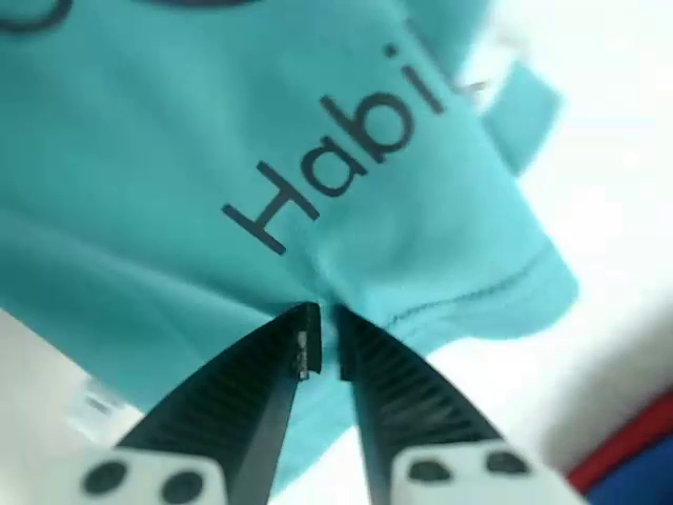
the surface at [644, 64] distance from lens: 12 cm
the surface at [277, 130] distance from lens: 13 cm
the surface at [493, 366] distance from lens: 17 cm
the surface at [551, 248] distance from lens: 15 cm
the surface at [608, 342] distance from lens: 16 cm
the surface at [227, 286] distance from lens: 15 cm
